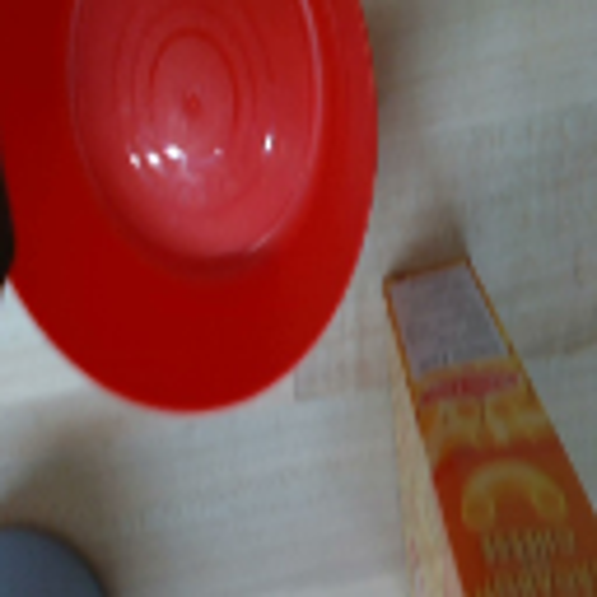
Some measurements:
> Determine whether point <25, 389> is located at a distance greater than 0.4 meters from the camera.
no
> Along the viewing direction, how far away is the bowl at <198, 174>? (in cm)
Estimated at 19.8 centimeters.
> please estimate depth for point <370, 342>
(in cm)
21.8 centimeters, roughly.
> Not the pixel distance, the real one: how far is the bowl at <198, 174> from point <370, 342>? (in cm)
About 7.9 centimeters apart.
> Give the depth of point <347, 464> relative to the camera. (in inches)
9.1 inches.
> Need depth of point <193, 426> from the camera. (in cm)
22.5 centimeters or so.
